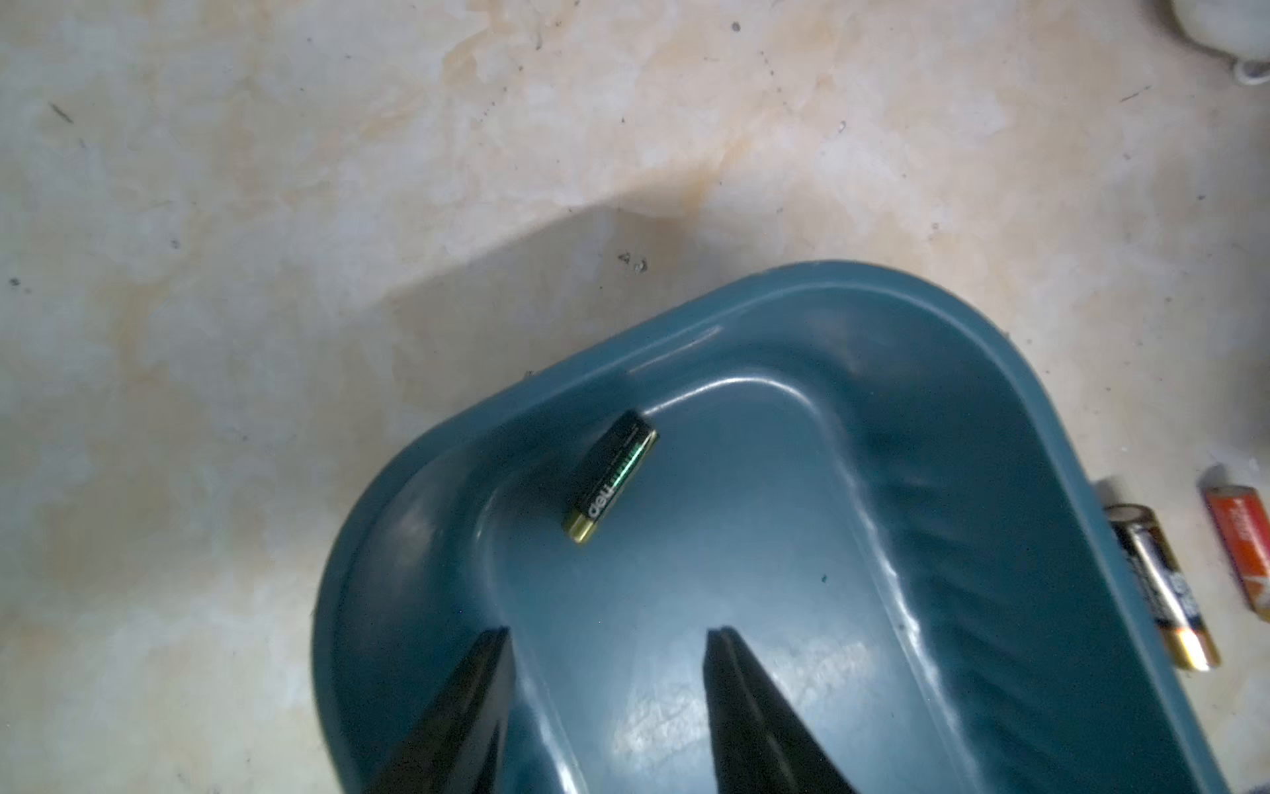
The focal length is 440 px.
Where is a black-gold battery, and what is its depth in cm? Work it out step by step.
Pixel: (610, 464)
Endpoints: (565, 531), (642, 417)
Size in pixels = √((642 − 565)² + (531 − 417)²) = 138 px
Real size ≈ 4.3 cm
Depth = focal length × real size ÷ size in pixels = 440 × 4.3 ÷ 138 = 13.7 cm
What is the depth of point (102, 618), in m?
0.158
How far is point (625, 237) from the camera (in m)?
0.160
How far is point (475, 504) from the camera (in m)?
0.149
